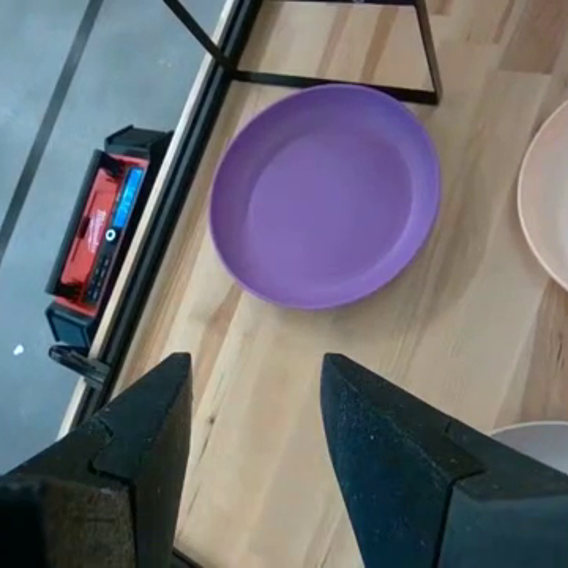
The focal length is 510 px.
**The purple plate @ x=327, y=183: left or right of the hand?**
right

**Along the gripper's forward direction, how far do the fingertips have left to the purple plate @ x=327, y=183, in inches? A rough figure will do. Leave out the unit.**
14

